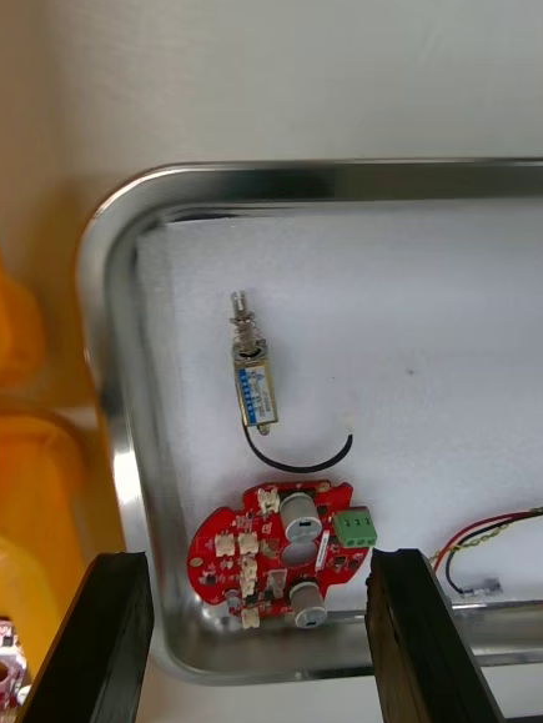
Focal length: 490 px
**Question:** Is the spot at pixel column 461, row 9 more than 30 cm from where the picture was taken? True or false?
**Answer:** False

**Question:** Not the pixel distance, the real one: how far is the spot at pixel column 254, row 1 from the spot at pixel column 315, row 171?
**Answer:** About 5.8 cm

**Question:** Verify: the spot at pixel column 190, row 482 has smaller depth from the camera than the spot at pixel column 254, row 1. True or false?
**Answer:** False

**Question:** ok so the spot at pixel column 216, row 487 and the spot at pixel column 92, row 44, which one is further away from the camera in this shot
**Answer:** The spot at pixel column 216, row 487

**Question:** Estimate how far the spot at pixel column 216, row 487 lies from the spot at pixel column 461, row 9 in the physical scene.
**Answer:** About 20.5 cm

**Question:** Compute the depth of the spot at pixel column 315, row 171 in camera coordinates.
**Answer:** About 13.8 cm

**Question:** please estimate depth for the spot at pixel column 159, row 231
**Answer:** About 16.9 cm

